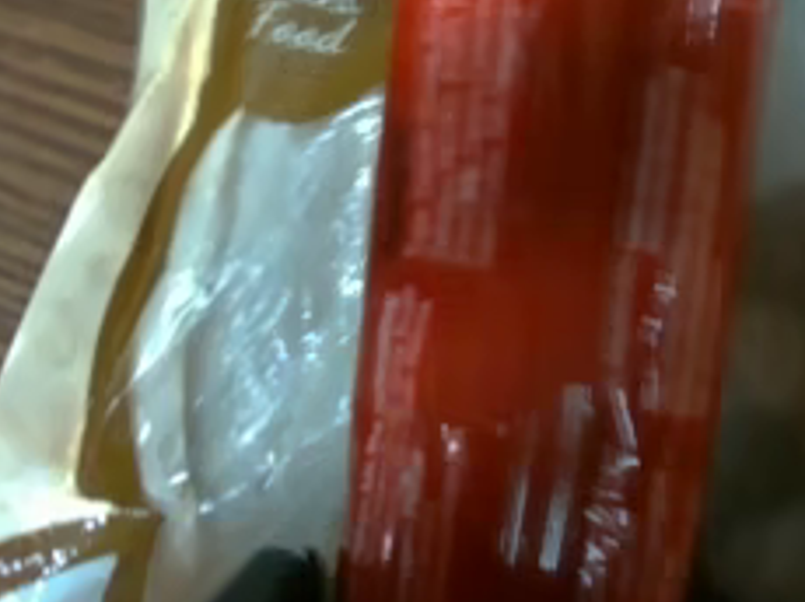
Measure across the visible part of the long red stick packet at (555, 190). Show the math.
Real span ≈ 2.6 cm
Edges: (379, 172), (741, 209)
Span in the image = √((741 - 379)² + (209 - 172)²) = 364 px
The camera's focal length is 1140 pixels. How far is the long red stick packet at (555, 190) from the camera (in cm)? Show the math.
Depth = focal length × real span / span in the image = 1140 × 2.6 / 364 = 8.1 cm
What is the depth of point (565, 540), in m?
0.077
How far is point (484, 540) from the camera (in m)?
0.077
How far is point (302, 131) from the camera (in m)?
0.117
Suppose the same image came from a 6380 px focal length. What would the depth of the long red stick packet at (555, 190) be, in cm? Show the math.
Depth = focal length × real span / span in the image = 6380 × 2.6 / 364 = 45.6 cm
